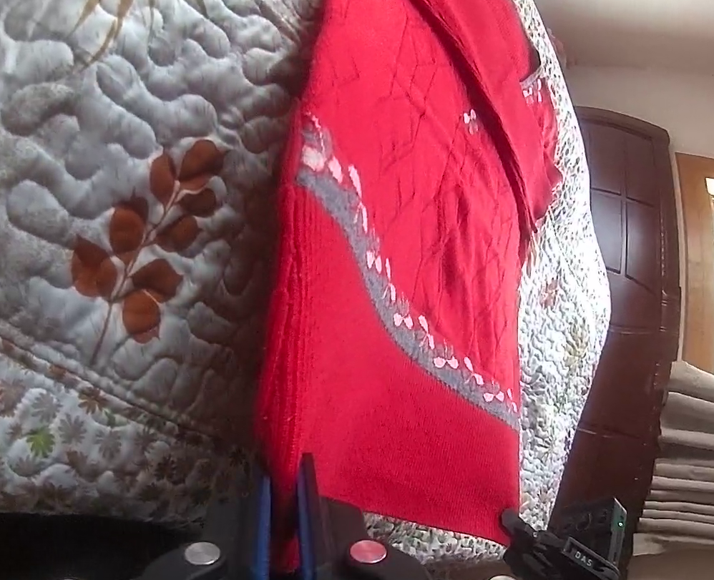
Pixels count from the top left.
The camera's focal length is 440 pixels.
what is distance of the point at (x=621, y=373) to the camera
around 125.8 centimetres
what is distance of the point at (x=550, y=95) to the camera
around 55.4 centimetres
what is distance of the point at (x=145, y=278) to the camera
around 19.5 centimetres
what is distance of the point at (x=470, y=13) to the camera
around 38.6 centimetres
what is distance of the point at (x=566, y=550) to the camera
around 30.1 centimetres
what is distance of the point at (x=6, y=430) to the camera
around 14.7 centimetres
